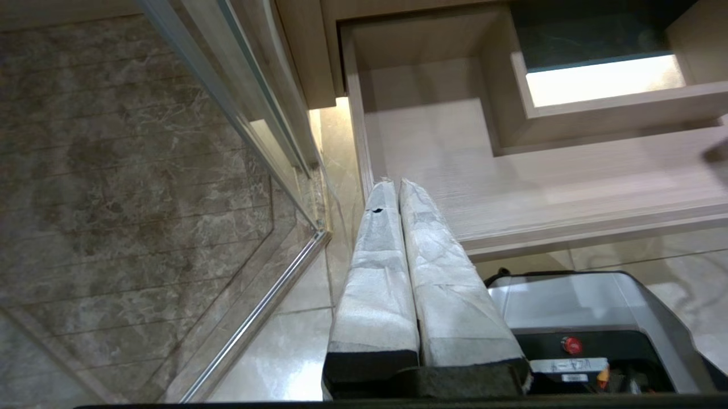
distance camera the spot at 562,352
57.5cm
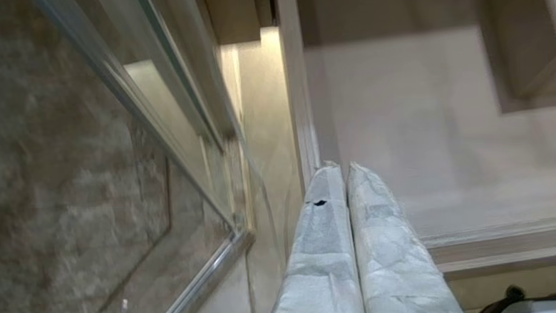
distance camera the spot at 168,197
72.1cm
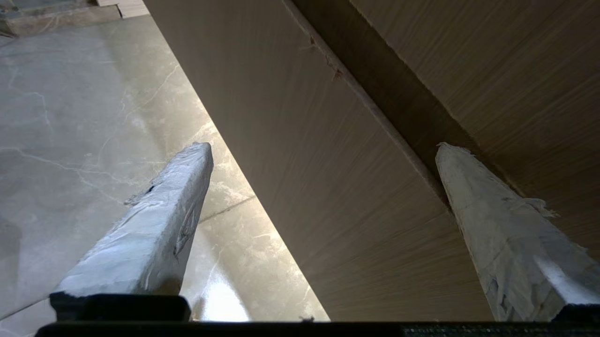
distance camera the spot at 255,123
28.6cm
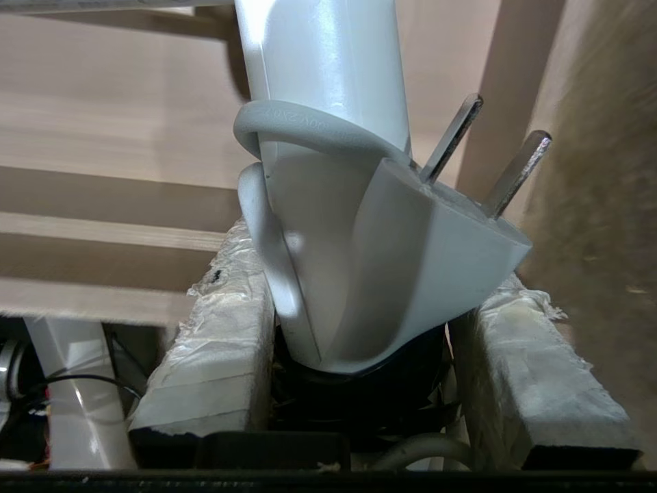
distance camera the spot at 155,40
38.1cm
